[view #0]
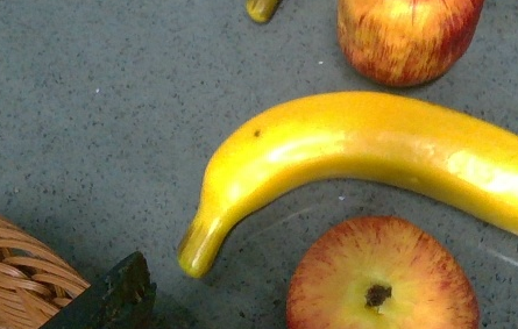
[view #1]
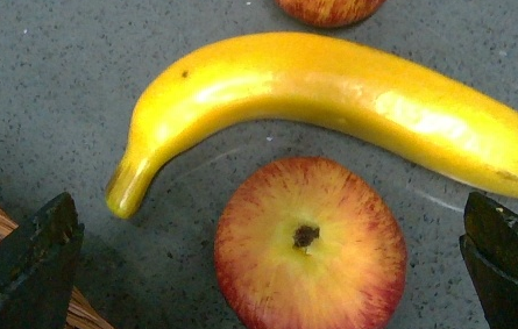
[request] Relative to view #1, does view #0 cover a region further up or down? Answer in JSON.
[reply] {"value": "up"}
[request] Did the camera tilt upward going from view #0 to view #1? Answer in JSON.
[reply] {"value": "no"}
